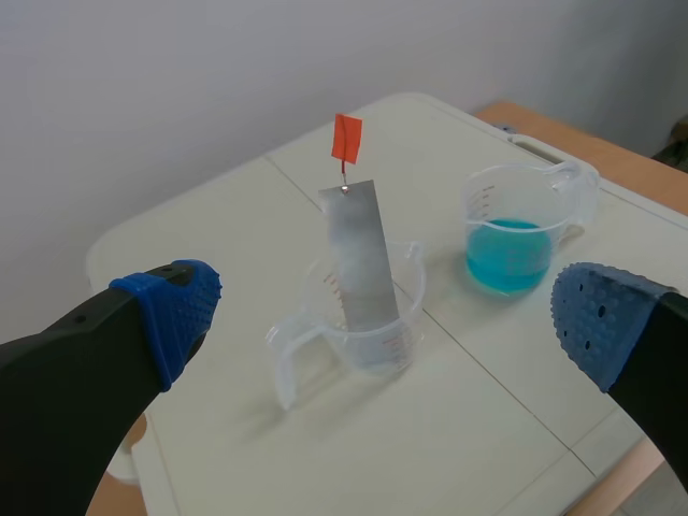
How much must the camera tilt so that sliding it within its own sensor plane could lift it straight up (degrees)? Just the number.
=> 45
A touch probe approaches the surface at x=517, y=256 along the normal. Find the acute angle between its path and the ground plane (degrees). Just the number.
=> 4
